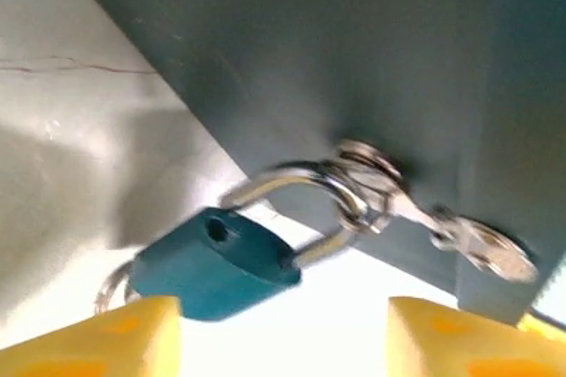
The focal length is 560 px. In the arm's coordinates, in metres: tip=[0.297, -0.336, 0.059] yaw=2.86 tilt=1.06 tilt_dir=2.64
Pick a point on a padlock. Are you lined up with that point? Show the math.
Padlock: at (216, 266)
Where the gripper would land, going straight down: (220, 293)
Error right in the image ≈ 0.000 m
Error up in the image ≈ 0.007 m
Image right, in the arm's axes = (cos(yaw), sin(yaw)) = (cos(2.86), sin(2.86)) = (-0.961, 0.278)
Image up, in the arm's axes = (-sin(yaw), cos(yaw)) = (-0.278, -0.961)
Move = error right × image right + error up × image up = 0.000 × (-0.961, 0.278) + 0.007 × (-0.278, -0.961) = (-0.002, -0.007) m
Target = tip + move = (0.297, -0.336) + (-0.002, -0.007) = (0.295, -0.343) m
Length of the move = √((-0.002)² + (-0.007)²) = 0.007 m
Lined up (within 0.02 m)? 0.007 < 0.02, so yes
